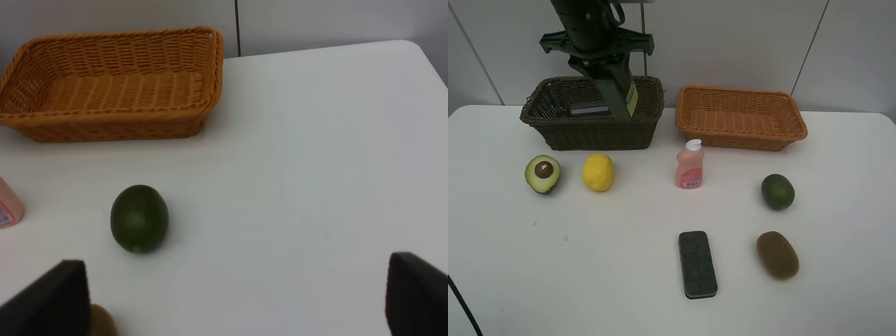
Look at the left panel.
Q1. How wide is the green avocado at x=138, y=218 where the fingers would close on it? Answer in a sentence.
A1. A grasp on the green avocado at x=138, y=218 requires a jaw opening of about 0.057 m.

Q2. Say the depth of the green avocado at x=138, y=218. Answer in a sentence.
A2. In this image, the depth of the green avocado at x=138, y=218 is roughly 0.408 m.

